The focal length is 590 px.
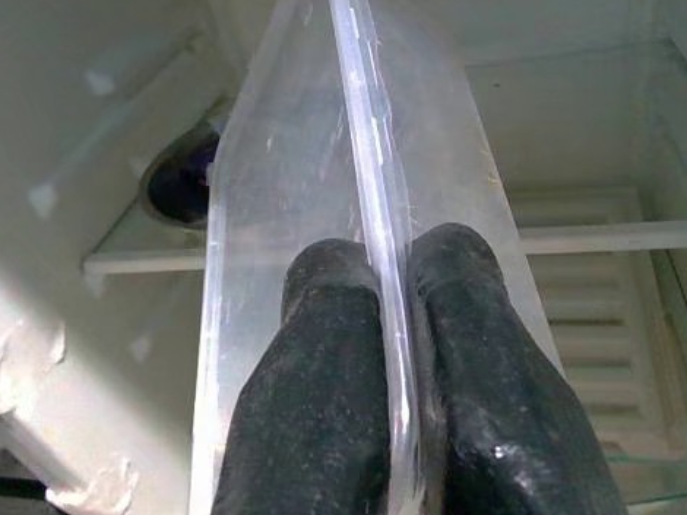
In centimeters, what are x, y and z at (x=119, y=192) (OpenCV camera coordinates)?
(-15.0, -4.3, 39.1)

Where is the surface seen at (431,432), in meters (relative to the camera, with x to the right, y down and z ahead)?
(0.010, 0.019, 0.067)

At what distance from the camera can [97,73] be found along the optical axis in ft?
1.240

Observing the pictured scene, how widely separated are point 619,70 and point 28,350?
46.1 cm

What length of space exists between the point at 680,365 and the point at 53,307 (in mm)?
407

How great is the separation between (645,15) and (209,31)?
0.348 m

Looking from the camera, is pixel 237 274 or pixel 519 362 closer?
pixel 519 362

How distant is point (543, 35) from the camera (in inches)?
18.08

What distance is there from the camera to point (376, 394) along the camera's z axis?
2.51 inches

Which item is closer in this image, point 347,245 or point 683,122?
point 347,245

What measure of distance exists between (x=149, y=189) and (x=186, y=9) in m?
0.191

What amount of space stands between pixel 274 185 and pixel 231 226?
3.1 centimetres

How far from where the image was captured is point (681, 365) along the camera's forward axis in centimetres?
40.7

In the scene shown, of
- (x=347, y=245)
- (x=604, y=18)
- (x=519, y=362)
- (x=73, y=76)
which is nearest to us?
(x=519, y=362)

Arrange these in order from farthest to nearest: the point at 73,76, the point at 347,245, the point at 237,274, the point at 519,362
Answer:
1. the point at 73,76
2. the point at 237,274
3. the point at 347,245
4. the point at 519,362

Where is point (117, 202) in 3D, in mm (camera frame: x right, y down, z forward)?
(-150, -36, 389)

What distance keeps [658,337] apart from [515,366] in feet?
1.359

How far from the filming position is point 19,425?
327mm

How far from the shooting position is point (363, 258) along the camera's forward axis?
0.087 m

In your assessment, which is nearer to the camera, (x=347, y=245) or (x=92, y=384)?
(x=347, y=245)

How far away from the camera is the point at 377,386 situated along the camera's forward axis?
65mm

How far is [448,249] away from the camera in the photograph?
84 mm

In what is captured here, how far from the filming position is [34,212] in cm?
33.2
